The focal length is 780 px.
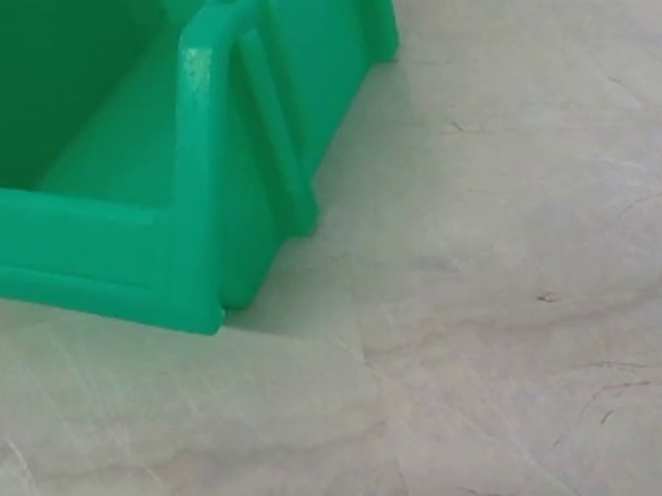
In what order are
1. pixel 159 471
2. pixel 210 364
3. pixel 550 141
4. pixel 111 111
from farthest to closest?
1. pixel 111 111
2. pixel 550 141
3. pixel 210 364
4. pixel 159 471

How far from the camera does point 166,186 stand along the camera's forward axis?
10.46 inches

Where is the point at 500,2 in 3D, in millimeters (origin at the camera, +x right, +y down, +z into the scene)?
(67, -95, 306)

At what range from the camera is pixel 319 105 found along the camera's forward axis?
0.804 ft

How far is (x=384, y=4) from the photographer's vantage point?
10.57 inches

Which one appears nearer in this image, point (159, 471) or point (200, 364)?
point (159, 471)

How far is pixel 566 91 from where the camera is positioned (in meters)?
0.26

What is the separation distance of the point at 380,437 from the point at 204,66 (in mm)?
94

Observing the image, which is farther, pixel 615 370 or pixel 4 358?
pixel 4 358

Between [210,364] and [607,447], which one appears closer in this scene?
[607,447]

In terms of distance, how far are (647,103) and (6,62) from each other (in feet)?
0.68

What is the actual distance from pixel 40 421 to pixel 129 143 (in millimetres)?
114

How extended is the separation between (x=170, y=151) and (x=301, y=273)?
3.18 inches

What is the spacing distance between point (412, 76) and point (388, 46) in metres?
0.01

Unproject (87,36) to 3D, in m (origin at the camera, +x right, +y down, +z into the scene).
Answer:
(-0.089, -0.078, 0.298)

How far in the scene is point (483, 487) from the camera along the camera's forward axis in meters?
0.17

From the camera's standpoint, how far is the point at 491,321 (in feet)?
0.66

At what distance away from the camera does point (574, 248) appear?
0.692 feet

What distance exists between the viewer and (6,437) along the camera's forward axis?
0.690 feet

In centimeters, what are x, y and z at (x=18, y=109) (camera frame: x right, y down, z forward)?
(-10.4, -4.6, 27.0)

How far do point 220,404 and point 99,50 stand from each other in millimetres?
165

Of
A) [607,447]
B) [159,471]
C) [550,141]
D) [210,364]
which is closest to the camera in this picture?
[607,447]

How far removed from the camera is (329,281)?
22.3 cm
